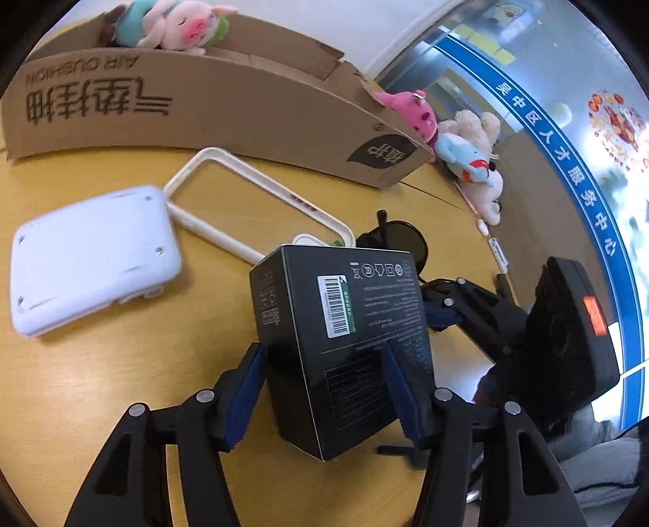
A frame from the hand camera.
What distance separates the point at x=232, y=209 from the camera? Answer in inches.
Around 6.5 inches

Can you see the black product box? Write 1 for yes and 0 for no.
1

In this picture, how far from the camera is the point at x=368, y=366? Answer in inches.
Around 4.3 inches

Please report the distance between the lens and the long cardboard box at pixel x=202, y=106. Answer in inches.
Around 4.8 inches

